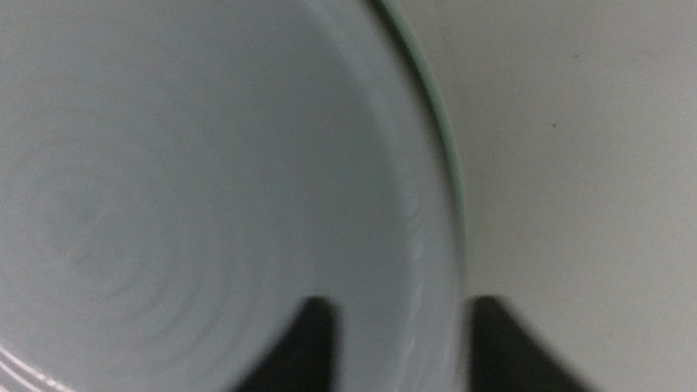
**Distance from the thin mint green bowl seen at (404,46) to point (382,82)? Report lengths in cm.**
1.0 centimetres.

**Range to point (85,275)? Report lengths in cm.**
18.6 centimetres.

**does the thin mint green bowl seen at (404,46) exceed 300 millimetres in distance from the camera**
No.

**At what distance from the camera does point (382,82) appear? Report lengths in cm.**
16.6 centimetres.

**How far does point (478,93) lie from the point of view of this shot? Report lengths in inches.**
6.4 inches.

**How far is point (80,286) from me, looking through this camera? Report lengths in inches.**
7.3 inches.

